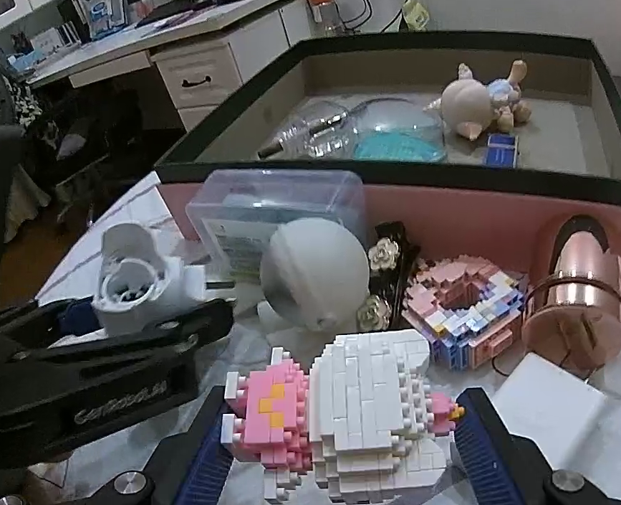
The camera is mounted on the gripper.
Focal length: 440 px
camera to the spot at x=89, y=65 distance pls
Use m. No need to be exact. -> 1.34 m or so.
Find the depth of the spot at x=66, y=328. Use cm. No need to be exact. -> Maybe 20 cm.
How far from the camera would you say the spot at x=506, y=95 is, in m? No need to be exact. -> It's 0.27 m away.
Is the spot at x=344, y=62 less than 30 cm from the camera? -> no
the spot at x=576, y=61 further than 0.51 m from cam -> no
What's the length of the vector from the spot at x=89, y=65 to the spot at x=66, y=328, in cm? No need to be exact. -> 150 cm or so.
